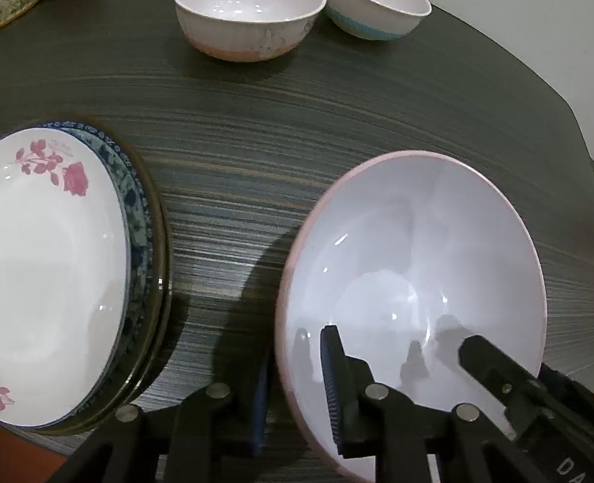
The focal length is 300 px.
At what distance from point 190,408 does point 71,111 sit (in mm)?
218

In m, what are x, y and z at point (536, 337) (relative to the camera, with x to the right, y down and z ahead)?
(0.130, 0.051, 0.118)

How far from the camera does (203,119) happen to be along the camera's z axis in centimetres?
18.0

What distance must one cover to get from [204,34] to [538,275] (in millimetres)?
243

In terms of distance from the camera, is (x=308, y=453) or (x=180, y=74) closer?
(x=308, y=453)

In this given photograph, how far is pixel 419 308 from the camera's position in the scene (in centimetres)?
16.5

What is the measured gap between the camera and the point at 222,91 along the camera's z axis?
7.46 inches

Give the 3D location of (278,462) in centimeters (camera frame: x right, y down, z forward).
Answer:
(-1.0, 12.6, 13.8)

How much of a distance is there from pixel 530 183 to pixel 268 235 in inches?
11.39

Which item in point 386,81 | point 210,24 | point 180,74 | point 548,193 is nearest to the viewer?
point 210,24

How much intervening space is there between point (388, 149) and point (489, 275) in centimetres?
11.4

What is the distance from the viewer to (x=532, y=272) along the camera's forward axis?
128 mm

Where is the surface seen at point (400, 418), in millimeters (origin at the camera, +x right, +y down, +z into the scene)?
(26, 44, 63)

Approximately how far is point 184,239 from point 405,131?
0.181m

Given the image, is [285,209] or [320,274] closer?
[320,274]

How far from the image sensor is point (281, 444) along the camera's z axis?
5.58 inches

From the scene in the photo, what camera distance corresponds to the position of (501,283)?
143 millimetres

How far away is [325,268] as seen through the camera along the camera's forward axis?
15.0 cm

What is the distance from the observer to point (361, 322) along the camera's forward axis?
0.511ft

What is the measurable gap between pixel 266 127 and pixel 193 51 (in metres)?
0.098

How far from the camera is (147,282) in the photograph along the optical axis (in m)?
0.125

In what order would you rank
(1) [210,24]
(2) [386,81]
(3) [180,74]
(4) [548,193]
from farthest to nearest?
1. (4) [548,193]
2. (2) [386,81]
3. (3) [180,74]
4. (1) [210,24]
